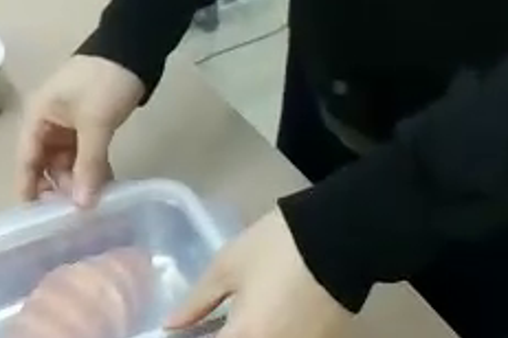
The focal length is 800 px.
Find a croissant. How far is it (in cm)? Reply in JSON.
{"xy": [84, 308], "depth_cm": 55.0}
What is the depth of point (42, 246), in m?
0.577
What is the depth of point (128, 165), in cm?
70.1
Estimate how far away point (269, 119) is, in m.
2.087
